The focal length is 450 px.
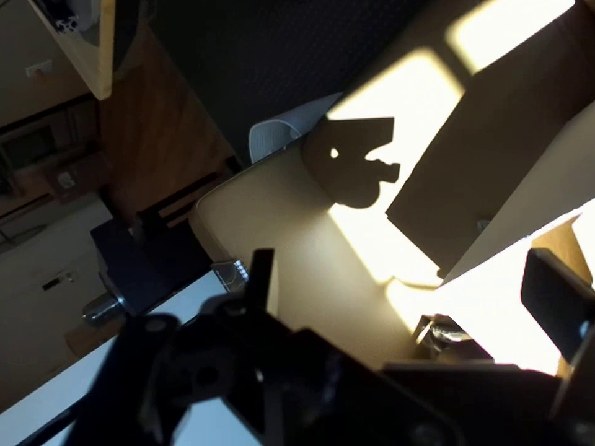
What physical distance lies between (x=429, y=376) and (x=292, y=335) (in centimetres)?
3.0

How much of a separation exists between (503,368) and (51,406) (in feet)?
6.466

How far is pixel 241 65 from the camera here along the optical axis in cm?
179.8

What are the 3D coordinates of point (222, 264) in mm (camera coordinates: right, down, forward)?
(-140, 78, 864)

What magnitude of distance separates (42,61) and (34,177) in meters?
2.673

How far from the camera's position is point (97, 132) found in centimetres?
413.0

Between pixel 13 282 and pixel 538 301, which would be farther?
pixel 13 282

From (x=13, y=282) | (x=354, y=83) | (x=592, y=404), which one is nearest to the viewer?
(x=592, y=404)

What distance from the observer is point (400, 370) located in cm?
9.4

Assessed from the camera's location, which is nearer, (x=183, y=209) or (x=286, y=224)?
(x=286, y=224)

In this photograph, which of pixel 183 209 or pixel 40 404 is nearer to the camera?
pixel 40 404

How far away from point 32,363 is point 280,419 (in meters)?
5.706

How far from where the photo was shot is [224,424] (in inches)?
66.07

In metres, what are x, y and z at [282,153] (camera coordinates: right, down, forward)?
(-0.030, -0.146, 0.951)

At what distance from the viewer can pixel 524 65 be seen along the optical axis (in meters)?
0.489

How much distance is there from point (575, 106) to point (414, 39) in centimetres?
21.3

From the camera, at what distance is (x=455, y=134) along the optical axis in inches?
23.03

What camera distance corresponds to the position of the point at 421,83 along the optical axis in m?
0.591

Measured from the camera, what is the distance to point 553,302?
0.136m

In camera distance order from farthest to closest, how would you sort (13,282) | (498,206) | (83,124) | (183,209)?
(13,282) → (83,124) → (183,209) → (498,206)

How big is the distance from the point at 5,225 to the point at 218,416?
4192 mm

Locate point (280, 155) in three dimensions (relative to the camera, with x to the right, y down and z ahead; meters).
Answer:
(-0.035, -0.141, 0.944)

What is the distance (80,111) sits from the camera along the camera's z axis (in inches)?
146.22
